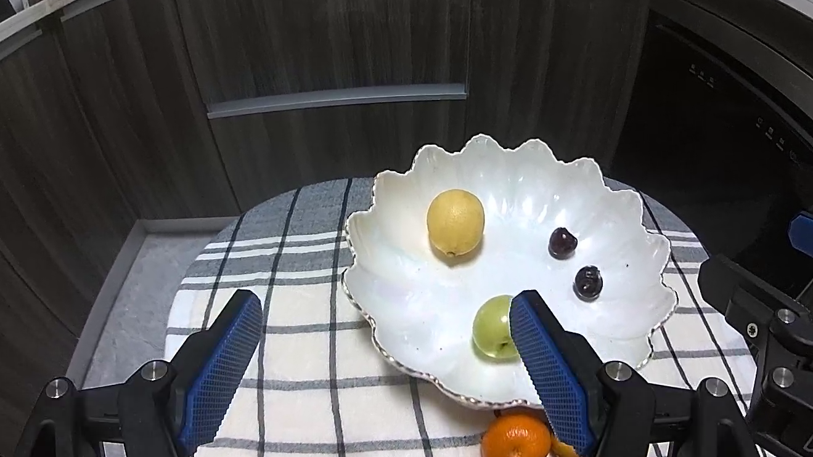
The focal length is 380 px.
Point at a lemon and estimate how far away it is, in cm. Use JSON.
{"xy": [457, 218], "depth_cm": 32.8}
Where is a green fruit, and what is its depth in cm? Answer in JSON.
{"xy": [490, 324], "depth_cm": 25.4}
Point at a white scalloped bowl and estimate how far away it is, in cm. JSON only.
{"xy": [419, 302], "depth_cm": 32.1}
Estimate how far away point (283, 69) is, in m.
0.738
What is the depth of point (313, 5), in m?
0.653
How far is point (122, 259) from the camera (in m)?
0.927
